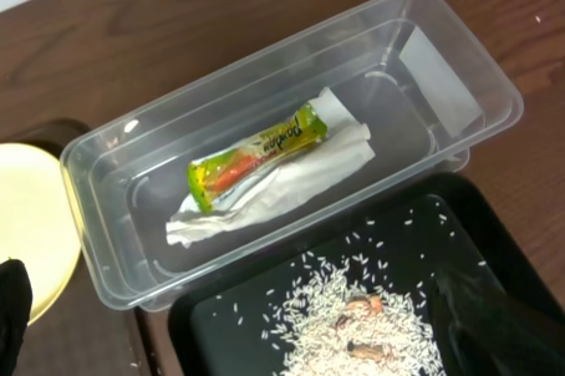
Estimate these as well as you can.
sideways move needed to align with the black tray at pixel (464, 240)?
[A] 204 millimeters left
[B] 204 millimeters right

B

By how much should the gripper move forward to bring its tips level with the black tray at pixel (464, 240)?
[A] 366 millimeters
[B] 209 millimeters
[C] 640 millimeters

B

